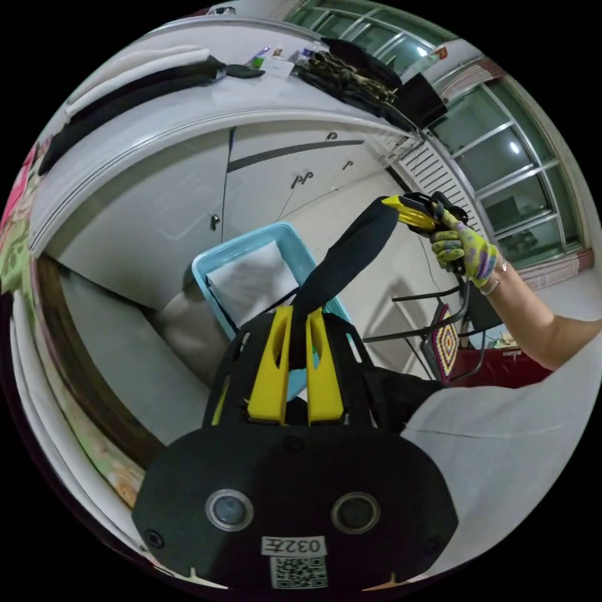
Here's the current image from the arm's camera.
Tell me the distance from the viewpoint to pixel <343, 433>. 4.8 cm, roughly.
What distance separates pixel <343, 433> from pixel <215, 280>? My estimate is 66.8 cm.
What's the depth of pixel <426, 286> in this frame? Around 148.4 cm.
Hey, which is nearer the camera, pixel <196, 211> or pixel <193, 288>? Pixel <196, 211>.
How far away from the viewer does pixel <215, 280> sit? Maybe 60.8 cm.
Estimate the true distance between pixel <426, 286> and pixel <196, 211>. Roughly 186.1 cm in a straight line.
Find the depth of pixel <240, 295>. Roughly 64.7 cm.
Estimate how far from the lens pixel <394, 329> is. Estimated at 121.8 cm.
